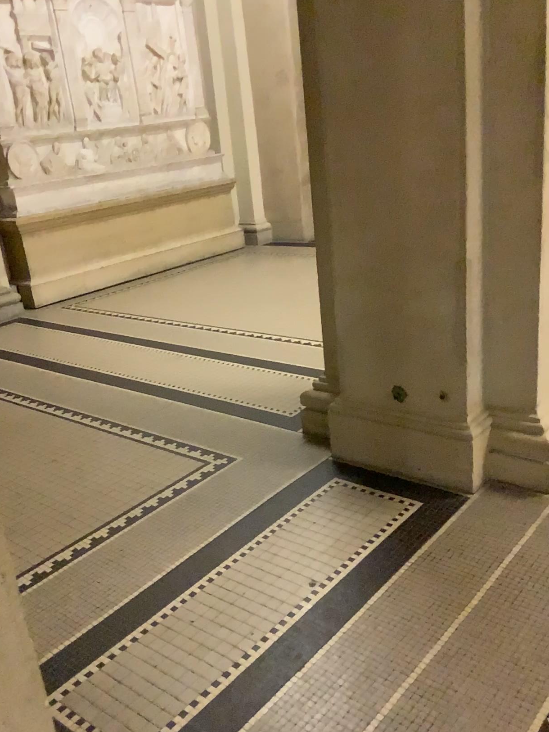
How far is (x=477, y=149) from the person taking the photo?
7.73 feet

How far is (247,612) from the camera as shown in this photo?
2093 millimetres

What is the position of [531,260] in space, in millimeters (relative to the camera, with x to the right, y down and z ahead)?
(858, -352, 2411)

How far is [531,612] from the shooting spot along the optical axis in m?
1.97

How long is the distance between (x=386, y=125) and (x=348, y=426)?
113 centimetres

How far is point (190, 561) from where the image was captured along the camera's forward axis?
2.37m

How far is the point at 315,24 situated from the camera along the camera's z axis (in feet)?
8.07

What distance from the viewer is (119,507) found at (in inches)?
108

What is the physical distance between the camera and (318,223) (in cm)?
294

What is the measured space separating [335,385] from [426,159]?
970mm

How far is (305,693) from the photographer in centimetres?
178

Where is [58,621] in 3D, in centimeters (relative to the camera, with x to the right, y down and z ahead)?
(-65, 77, 212)

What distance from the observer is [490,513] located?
2469mm

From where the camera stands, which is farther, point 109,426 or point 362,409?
point 109,426

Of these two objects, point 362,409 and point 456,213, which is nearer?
point 456,213

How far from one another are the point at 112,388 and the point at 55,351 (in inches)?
36.3

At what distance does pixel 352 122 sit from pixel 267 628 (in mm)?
1685

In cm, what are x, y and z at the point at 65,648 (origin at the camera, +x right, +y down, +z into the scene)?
(-59, 80, 200)

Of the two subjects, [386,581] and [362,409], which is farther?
[362,409]

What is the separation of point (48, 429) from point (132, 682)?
6.34 ft

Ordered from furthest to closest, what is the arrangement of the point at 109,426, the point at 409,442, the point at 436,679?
the point at 109,426 → the point at 409,442 → the point at 436,679

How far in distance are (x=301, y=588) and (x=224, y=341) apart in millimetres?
2619

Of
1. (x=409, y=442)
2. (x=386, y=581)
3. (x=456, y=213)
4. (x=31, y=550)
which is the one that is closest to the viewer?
(x=386, y=581)
